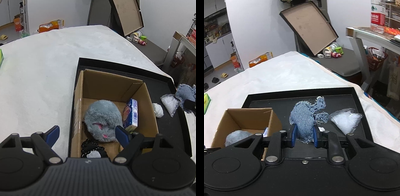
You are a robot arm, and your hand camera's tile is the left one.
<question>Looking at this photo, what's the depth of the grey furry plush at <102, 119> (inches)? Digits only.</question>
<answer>7.9</answer>
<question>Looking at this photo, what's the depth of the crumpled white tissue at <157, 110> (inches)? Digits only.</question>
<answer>12.1</answer>
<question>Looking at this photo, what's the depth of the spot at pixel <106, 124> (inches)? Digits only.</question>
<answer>8.2</answer>
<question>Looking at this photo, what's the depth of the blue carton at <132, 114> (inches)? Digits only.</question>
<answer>9.3</answer>
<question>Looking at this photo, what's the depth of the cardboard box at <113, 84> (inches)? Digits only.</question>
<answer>10.1</answer>
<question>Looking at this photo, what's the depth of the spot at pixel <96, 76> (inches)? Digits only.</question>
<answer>9.3</answer>
